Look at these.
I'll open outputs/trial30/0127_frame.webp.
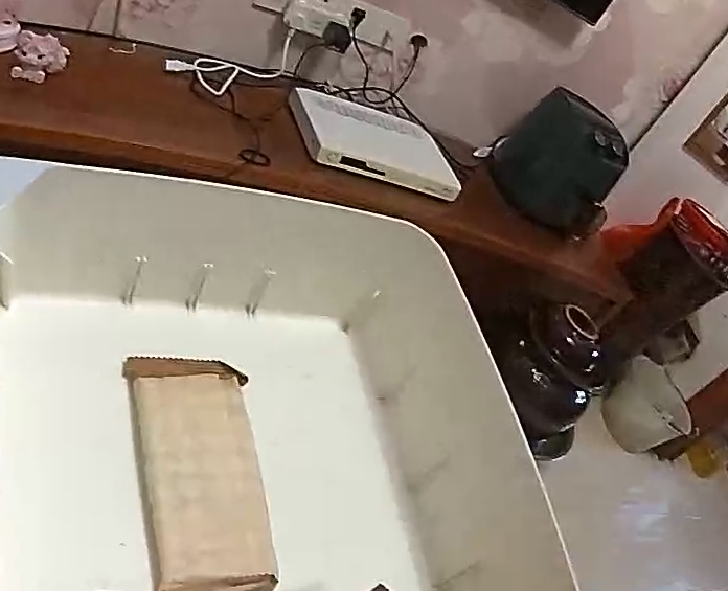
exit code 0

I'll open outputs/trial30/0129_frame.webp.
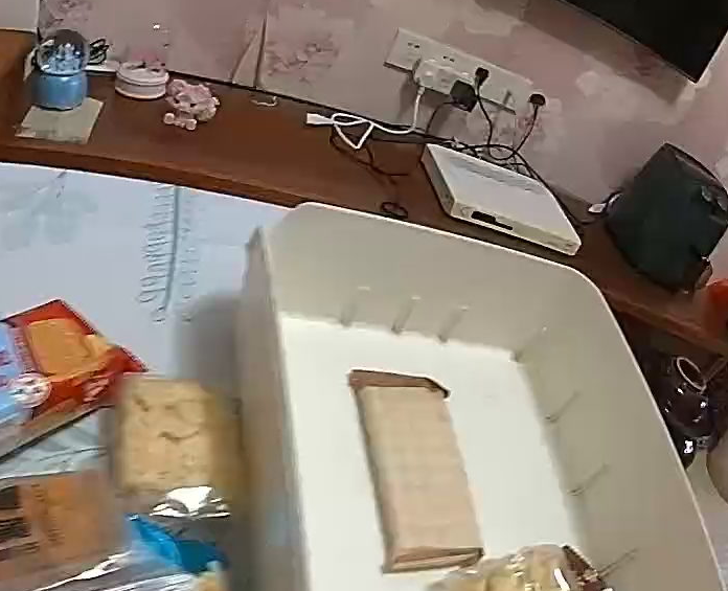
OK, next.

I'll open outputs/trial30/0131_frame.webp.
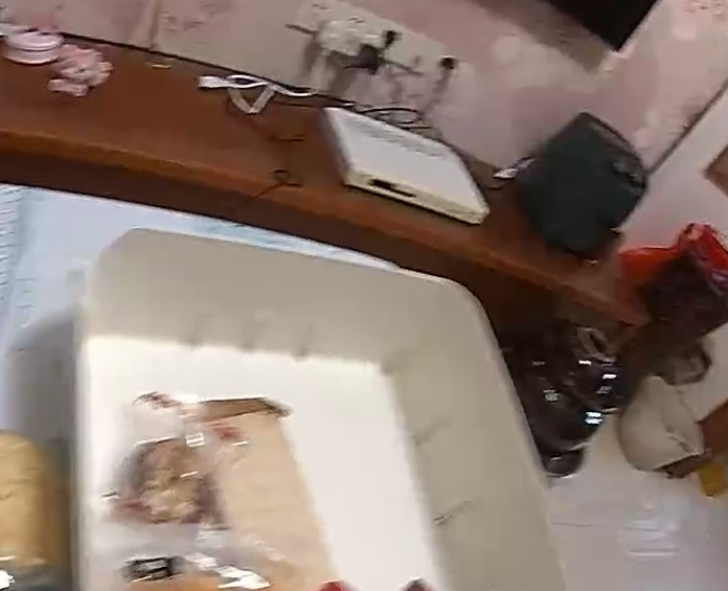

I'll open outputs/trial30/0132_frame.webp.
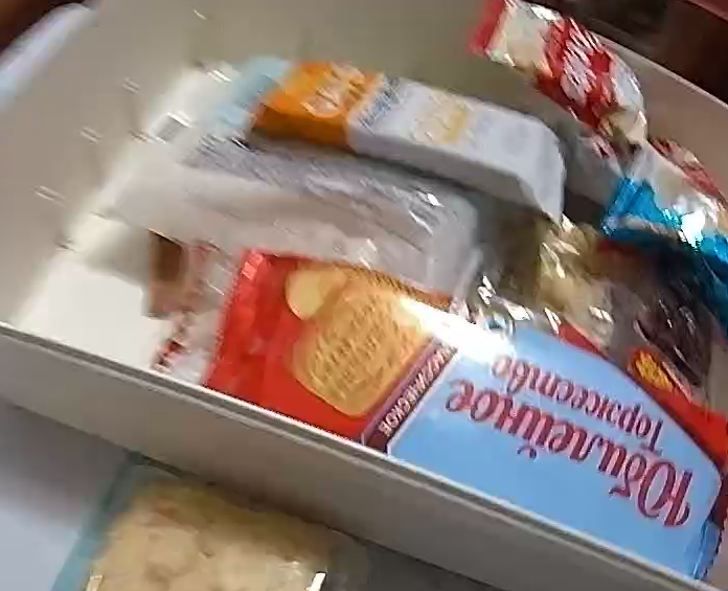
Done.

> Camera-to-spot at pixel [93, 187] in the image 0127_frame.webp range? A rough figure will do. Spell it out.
eleven inches
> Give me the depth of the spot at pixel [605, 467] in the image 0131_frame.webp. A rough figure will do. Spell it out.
sixty-seven inches
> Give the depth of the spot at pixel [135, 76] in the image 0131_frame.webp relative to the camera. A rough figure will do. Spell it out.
forty-five inches
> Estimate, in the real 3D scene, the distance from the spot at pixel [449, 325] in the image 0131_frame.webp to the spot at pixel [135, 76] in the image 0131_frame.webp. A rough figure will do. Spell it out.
thirty-eight inches
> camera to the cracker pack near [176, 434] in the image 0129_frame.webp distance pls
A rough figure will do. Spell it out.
eleven inches
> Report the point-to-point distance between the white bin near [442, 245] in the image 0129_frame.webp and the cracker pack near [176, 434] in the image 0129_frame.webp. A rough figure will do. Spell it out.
eight inches
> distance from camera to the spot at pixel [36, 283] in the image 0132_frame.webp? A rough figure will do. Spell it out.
nine inches
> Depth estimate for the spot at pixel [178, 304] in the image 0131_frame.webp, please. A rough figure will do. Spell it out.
fourteen inches
